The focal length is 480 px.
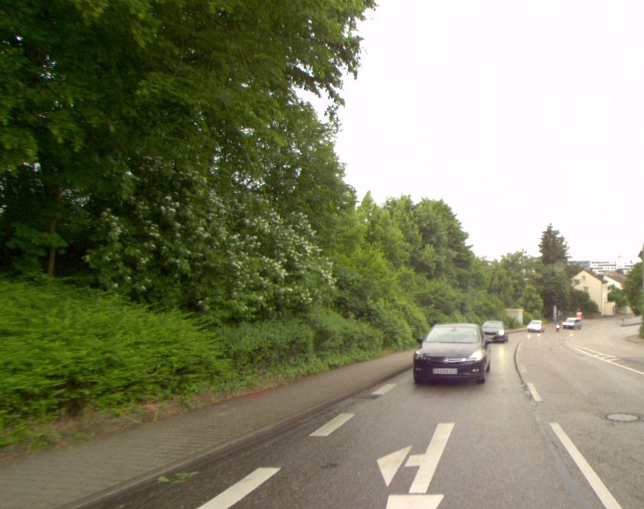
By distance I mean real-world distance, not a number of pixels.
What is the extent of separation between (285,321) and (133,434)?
5.92 meters

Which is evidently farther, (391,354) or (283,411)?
(391,354)

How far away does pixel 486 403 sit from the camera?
874 centimetres

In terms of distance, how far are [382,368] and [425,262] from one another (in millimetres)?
29674

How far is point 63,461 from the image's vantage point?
6.30 meters

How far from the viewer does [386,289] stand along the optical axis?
74.2 ft

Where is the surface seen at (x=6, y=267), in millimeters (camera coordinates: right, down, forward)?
(-5424, 384, 11099)

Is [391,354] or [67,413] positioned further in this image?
[391,354]

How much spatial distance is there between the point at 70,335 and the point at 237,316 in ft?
11.0

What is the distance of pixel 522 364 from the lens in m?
15.5

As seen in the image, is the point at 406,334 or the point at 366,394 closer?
the point at 366,394

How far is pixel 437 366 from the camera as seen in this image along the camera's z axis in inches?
418

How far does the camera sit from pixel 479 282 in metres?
64.3

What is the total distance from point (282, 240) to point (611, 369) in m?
10.3

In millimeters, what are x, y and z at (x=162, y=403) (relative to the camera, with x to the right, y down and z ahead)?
(-2347, 2383, 8470)

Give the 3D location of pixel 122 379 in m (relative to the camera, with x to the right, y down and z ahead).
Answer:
(-2.57, 1.77, 7.61)

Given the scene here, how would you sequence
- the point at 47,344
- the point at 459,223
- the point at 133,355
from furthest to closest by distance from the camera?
1. the point at 459,223
2. the point at 133,355
3. the point at 47,344

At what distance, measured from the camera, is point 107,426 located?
283 inches

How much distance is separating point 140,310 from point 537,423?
7882 millimetres

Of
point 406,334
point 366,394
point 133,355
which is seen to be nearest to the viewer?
point 133,355

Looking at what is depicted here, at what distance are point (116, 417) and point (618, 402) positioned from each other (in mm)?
8223

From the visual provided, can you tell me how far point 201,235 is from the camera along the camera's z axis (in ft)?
36.2

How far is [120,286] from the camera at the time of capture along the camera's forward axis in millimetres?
10503
